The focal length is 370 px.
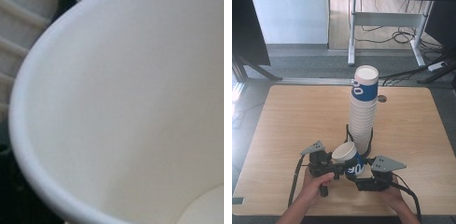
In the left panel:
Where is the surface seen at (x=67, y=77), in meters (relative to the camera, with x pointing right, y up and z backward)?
(-0.009, 0.007, -0.084)

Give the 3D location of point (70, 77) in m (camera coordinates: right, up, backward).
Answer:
(-0.008, 0.007, -0.085)

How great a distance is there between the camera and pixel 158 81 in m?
0.097

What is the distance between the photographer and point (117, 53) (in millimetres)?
91

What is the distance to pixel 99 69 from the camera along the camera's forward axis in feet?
0.295

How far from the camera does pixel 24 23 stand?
14.3cm

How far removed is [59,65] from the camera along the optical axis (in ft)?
0.273

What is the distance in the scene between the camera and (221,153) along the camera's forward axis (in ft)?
0.385

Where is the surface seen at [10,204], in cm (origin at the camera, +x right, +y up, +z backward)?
(-1.9, -1.8, -7.8)

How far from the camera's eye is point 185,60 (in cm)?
9.5

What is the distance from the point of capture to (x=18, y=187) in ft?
0.253

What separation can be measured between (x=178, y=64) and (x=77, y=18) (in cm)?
2.7

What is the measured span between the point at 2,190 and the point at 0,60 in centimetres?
8.6

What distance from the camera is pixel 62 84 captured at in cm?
8.3
